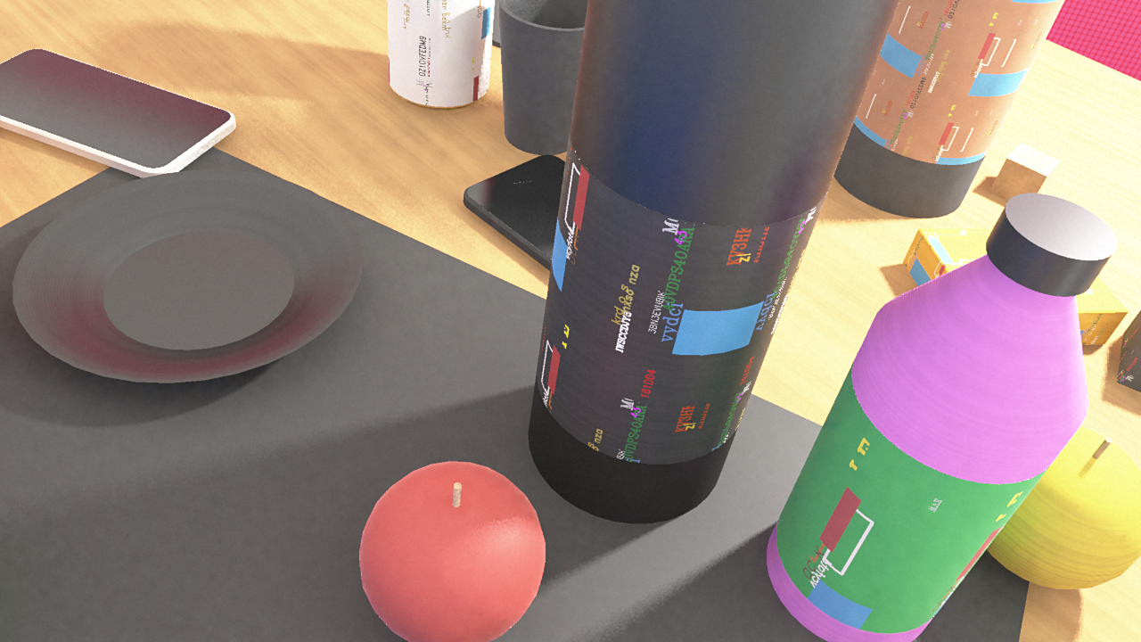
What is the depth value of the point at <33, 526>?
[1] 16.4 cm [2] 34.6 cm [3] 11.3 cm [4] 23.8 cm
2
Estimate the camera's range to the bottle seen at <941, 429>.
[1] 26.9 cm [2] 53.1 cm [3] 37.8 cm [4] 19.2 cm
1
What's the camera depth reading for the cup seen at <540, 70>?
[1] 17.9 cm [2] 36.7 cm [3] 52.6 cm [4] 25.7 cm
3
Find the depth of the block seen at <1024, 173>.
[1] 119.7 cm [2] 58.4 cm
2
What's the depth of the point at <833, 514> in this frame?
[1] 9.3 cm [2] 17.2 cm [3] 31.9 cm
3
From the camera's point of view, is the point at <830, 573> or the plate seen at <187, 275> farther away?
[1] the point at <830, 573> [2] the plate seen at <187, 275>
2
